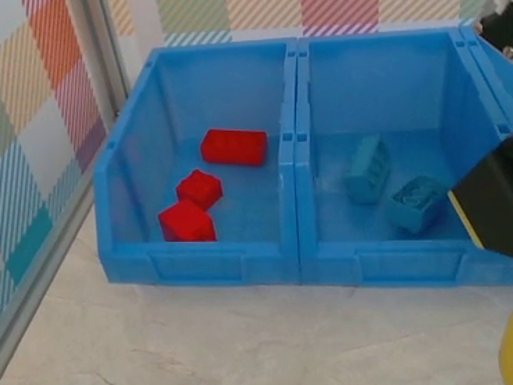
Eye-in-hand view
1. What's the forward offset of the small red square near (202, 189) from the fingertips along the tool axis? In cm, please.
37.2 centimeters
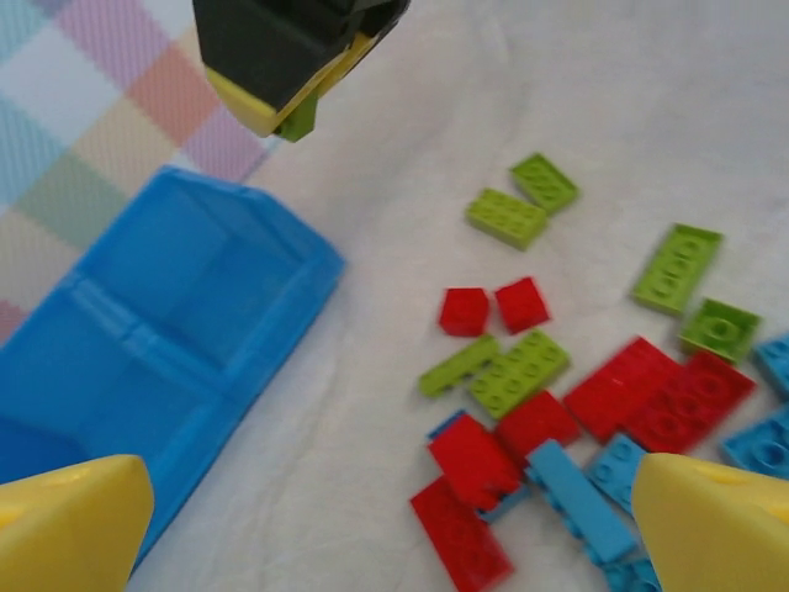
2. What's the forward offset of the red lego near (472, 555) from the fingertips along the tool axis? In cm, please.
11.2 centimeters
